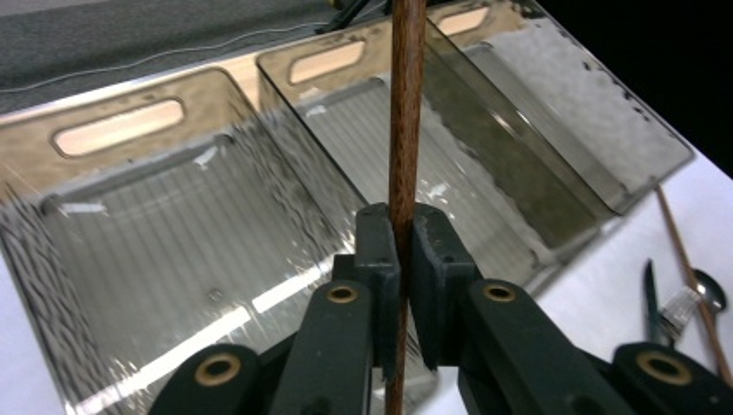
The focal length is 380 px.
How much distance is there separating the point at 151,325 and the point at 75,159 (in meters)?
0.131

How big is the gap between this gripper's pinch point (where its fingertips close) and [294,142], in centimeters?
19.9

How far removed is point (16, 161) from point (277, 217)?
0.561 ft

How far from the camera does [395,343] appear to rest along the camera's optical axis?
0.079m

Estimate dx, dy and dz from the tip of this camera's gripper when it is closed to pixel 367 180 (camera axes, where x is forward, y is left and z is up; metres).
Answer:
(0.234, 0.009, 0.033)

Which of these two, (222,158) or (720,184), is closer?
(222,158)

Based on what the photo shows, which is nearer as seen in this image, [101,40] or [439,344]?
[439,344]

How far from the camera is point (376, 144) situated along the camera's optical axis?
371 mm

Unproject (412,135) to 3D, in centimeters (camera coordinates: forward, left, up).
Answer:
(9.3, -1.1, 1.8)

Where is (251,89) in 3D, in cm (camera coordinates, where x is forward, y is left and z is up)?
(30.1, 9.3, 9.6)

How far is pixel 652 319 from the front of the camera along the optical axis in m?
0.346

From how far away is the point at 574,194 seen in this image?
29.3cm

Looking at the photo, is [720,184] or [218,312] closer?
[218,312]

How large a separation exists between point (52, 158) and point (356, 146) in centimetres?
23.4

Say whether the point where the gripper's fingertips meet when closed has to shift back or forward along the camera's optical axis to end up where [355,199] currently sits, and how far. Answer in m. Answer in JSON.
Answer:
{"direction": "forward", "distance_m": 0.139}

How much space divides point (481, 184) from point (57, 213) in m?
0.356

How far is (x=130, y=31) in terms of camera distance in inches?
49.27

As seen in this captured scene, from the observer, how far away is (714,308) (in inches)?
14.44

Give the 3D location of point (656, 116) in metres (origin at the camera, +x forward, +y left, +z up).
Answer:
(0.374, -0.291, 0.092)

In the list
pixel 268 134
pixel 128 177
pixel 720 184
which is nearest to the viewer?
pixel 268 134

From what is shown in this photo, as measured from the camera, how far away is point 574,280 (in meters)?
0.350

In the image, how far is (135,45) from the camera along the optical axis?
48.49 inches

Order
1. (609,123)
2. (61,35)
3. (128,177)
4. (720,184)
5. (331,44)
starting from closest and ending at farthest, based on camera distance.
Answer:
(128,177) → (331,44) → (609,123) → (720,184) → (61,35)

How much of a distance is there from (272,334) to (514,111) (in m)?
0.270

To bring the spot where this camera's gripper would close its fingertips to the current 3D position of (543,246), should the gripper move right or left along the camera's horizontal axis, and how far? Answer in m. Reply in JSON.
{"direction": "right", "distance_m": 0.161}

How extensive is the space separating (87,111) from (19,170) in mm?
61

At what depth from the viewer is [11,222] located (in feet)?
0.698
